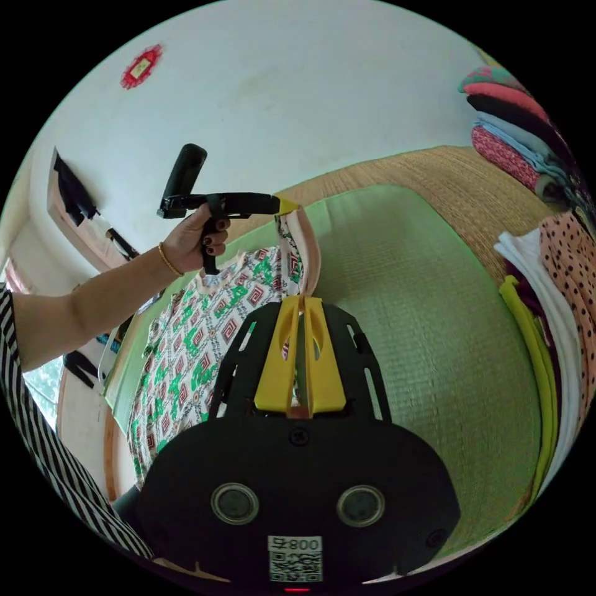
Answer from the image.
the spot at (393, 236) z-depth - 27.7 cm.
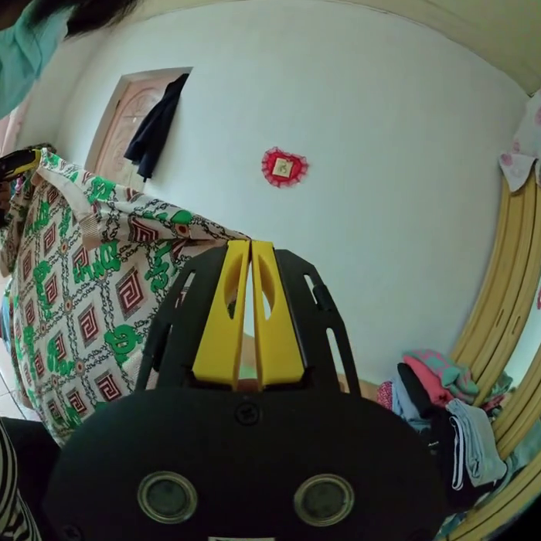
the spot at (237, 114) z-depth - 126.0 cm.
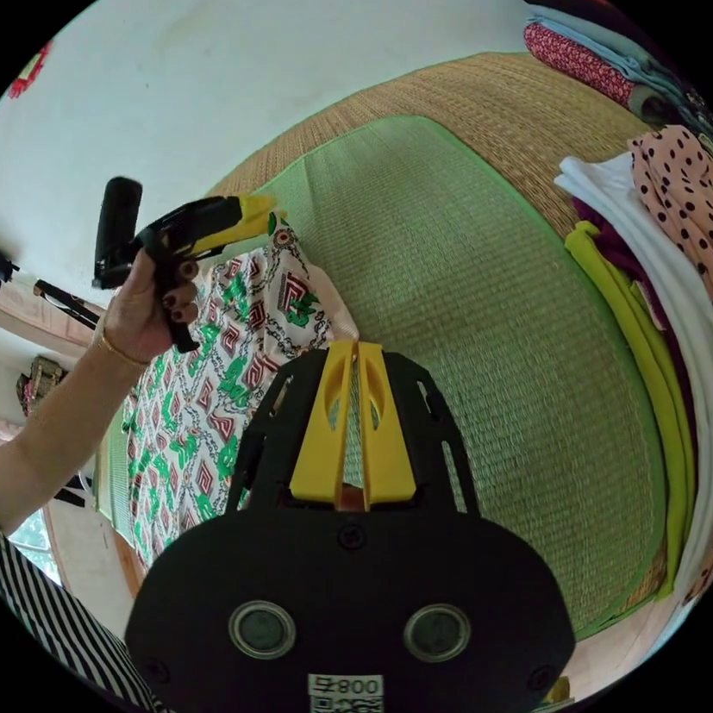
the spot at (428, 258) z-depth - 20.9 cm.
